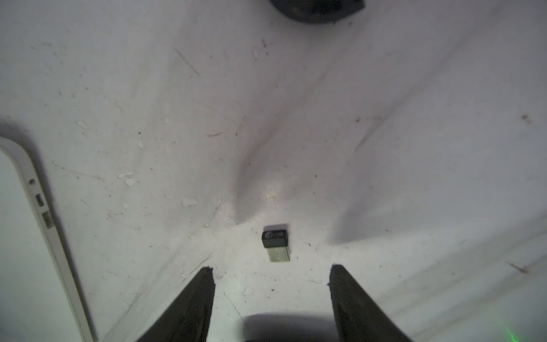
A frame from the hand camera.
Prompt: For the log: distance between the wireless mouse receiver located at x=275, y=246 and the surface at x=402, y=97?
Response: 3.6 inches

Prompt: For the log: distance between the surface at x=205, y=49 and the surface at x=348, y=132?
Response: 2.8 inches

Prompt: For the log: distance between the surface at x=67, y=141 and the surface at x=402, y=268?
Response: 7.9 inches

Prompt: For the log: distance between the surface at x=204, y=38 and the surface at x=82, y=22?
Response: 2.2 inches

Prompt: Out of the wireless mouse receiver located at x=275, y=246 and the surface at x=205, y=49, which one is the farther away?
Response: the wireless mouse receiver located at x=275, y=246

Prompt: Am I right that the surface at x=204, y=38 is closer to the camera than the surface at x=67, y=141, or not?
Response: yes

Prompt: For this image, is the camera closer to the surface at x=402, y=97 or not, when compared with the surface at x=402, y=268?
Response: yes

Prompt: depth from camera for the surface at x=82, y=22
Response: 3.3 inches

